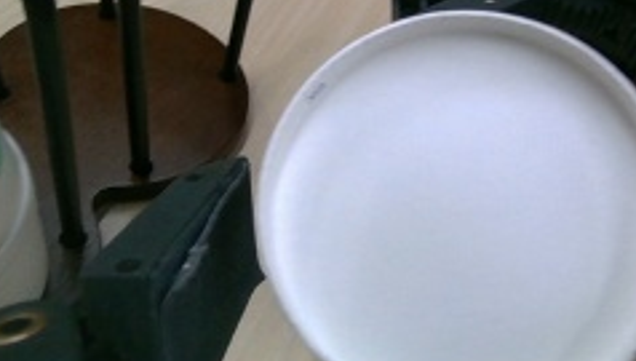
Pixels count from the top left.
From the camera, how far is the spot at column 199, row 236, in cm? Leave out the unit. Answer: 7.8
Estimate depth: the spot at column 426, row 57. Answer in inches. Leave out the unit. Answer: 3.1
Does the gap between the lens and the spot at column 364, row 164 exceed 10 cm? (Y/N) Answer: N.
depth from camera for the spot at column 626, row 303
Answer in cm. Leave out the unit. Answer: 6.7
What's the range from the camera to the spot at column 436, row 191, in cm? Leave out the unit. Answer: 7.5
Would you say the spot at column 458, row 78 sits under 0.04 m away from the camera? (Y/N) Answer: N.
